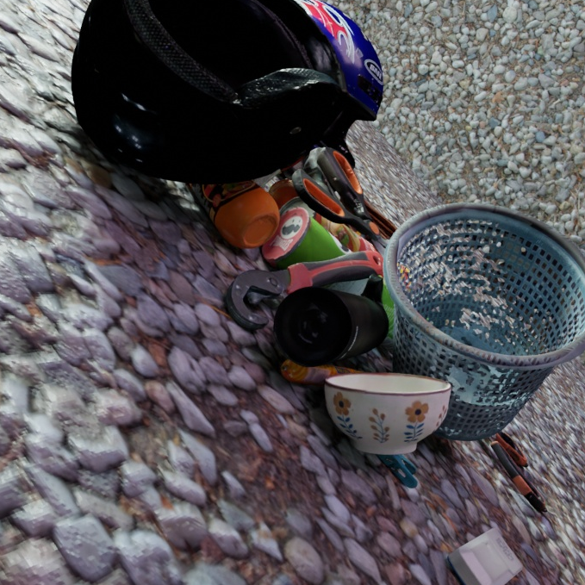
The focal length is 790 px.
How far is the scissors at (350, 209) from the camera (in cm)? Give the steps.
Edge pixels: (295, 164), (384, 253)
Actual span across the line of sight ≈ 15.3 cm
Span in the image = √((384 − 295)² + (253 − 164)²) = 126 px
Distance from the camera = focal length × actual span / span in the image = 790 × 15.3 / 126 = 95.9 cm
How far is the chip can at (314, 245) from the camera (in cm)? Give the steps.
Edge pixels: (263, 246), (396, 328)
Actual span across the line of sight ≈ 18.7 cm
Span in the image = √((396 − 263)² + (328 − 246)²) = 156 px
Distance from the camera = focal length × actual span / span in the image = 790 × 18.7 / 156 = 94.7 cm
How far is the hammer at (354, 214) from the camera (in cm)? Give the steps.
Edge pixels: (325, 147), (388, 310)
Actual span across the line of sight ≈ 25.0 cm
Span in the image = √((388 − 325)² + (310 − 147)²) = 175 px
Distance from the camera = focal length × actual span / span in the image = 790 × 25.0 / 175 = 112.9 cm
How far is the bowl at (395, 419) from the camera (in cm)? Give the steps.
Edge pixels: (326, 408), (448, 408)
Actual span across the line of sight ≈ 11.0 cm
Span in the image = 448 − 326 = 122 px
Distance from the camera = focal length × actual span / span in the image = 790 × 11.0 / 122 = 71.2 cm
